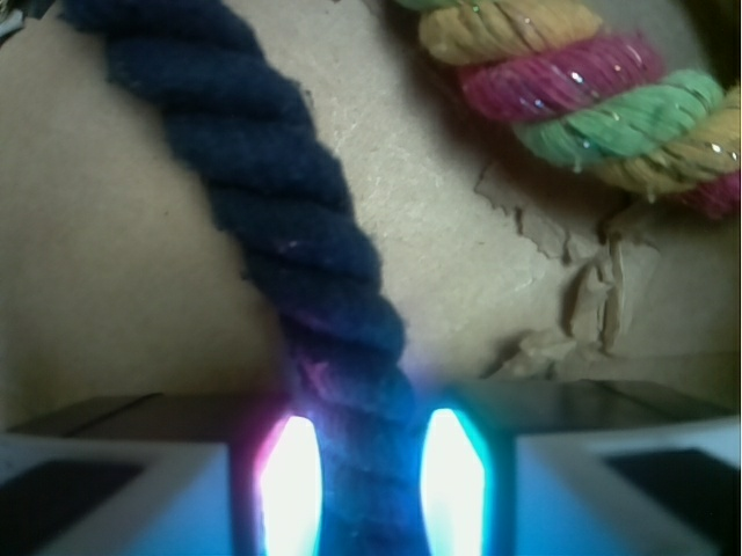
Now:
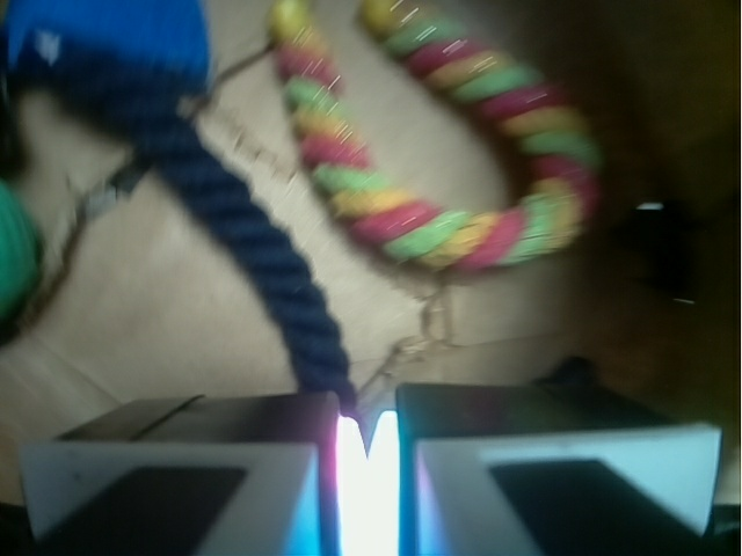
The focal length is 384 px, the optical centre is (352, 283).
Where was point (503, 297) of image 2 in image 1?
[705, 276]
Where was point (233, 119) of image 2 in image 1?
out of view
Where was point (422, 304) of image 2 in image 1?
[570, 270]
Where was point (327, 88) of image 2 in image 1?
out of view
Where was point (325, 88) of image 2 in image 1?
out of view
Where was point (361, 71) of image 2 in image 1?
out of view
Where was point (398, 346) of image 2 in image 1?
[513, 346]
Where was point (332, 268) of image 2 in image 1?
[401, 183]
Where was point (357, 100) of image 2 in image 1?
out of view
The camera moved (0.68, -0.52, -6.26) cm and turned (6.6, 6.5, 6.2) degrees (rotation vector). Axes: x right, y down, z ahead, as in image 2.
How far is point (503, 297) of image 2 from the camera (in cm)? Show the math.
In image 1: (705, 276)
Lens distortion: too large to triangulate
Estimated depth ≈ 14.2 cm
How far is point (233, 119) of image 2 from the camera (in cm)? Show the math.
In image 1: out of view, so can't triangulate
Estimated depth ≈ 12.3 cm
